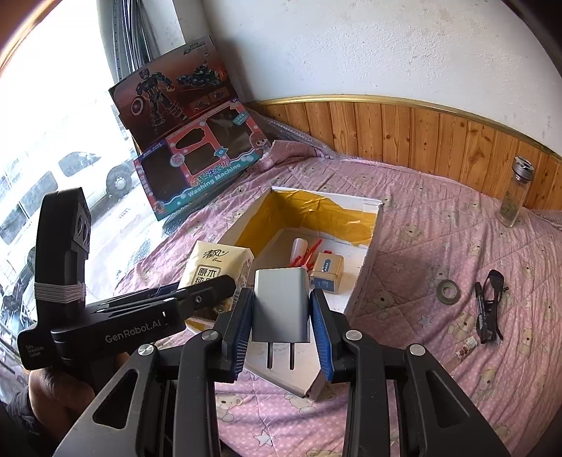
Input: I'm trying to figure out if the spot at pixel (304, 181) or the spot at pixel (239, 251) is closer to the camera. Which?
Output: The spot at pixel (239, 251).
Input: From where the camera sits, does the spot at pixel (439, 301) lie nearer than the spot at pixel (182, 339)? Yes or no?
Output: Yes.
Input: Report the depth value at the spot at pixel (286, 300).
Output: About 11.1 cm.
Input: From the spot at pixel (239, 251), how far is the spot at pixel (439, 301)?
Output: About 34.1 cm.
